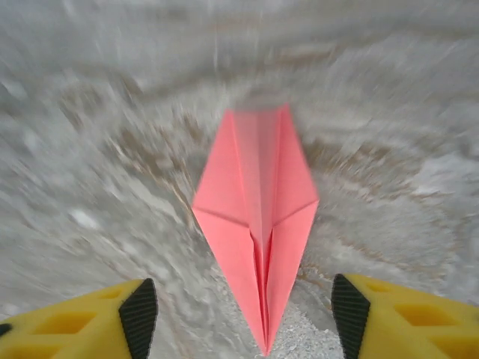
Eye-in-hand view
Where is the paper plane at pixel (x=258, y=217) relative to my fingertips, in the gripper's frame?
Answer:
Go 1.4 centimetres right, 5.4 centimetres down and 12.9 centimetres forward.
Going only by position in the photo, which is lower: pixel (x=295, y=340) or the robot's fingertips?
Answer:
In the photo, pixel (x=295, y=340) appears lower than the robot's fingertips.
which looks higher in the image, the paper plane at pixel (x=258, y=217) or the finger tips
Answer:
The paper plane at pixel (x=258, y=217) is higher in the image.
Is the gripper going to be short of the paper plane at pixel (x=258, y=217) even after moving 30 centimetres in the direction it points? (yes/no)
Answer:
no
